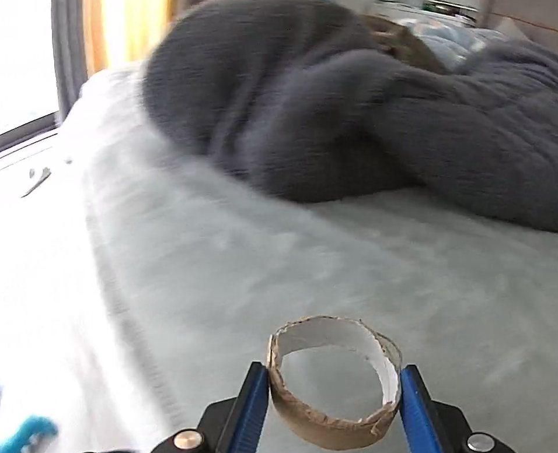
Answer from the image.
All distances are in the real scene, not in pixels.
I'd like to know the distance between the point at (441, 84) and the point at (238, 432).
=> That's roughly 27.6 cm.
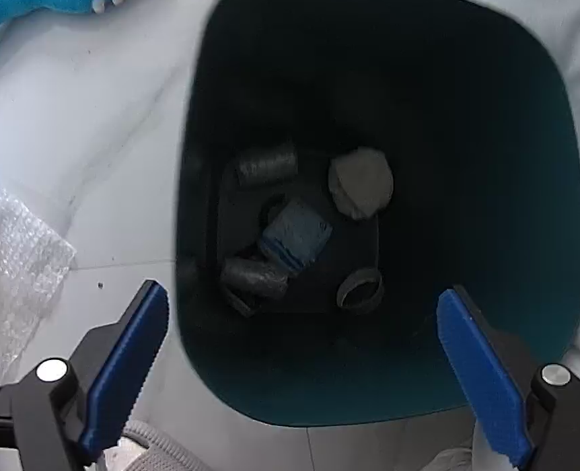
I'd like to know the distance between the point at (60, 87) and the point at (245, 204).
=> That's roughly 26.6 cm.
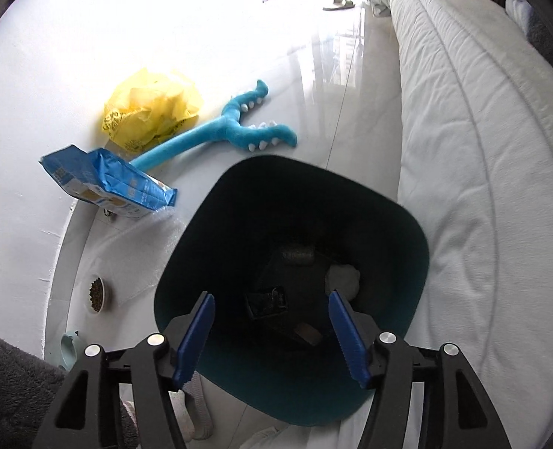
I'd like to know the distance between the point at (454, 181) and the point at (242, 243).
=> That's roughly 27.6 cm.
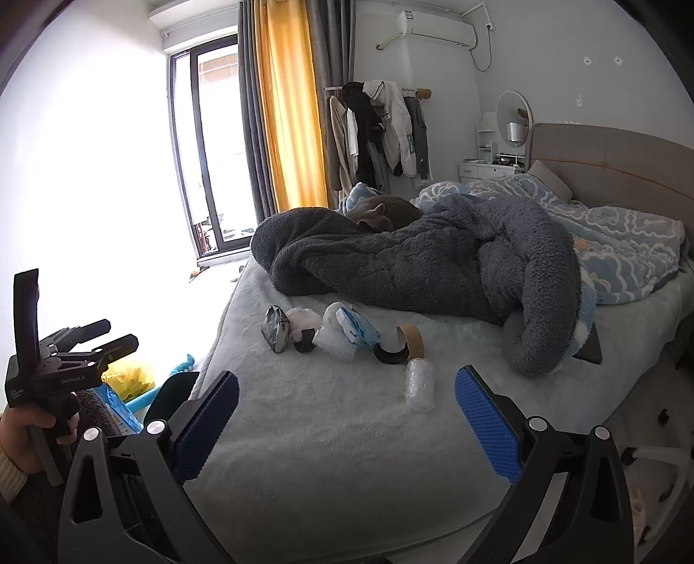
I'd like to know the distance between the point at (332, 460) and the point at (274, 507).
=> That's roughly 7.8 cm.
